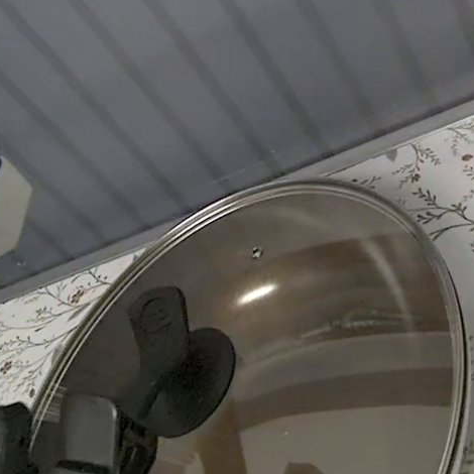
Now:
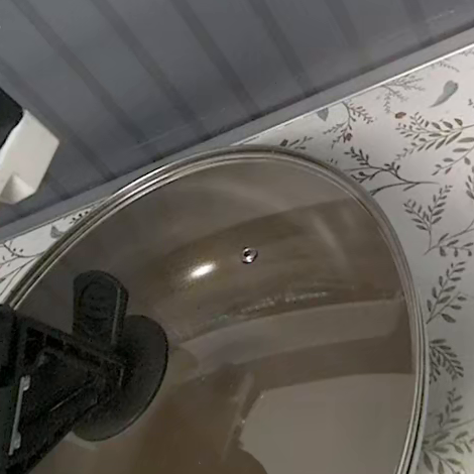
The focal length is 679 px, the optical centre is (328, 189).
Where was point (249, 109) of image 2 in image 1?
[320, 148]
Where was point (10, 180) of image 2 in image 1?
moved
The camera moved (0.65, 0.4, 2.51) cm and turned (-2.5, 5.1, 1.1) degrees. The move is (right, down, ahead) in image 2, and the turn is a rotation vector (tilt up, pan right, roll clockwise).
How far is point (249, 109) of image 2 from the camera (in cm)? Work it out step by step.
Match in image 1: (320, 148)
Lens distortion: small, but non-square pixels can throw off triangulation
Depth by eye ≈ 61.4 cm
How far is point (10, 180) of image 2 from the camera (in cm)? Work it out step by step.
Match in image 1: it moved, so can't triangulate
Depth by eye ≈ 25.2 cm
